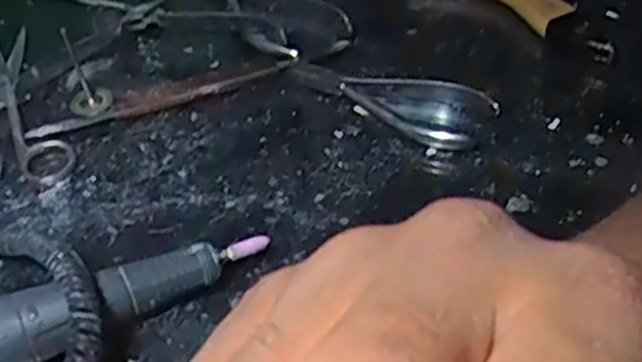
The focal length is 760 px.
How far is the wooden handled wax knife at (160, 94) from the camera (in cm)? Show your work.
Opposite edges: (31, 129), (291, 65)
Physical size parallel to the image plane ≈ 14.0 cm
Apparent size = sqrt((291 - 31)^2 + (129 - 65)^2) = 268 px
Depth = focal length * physical size / apparent size = 760 * 14.0 / 268 = 39.7 cm
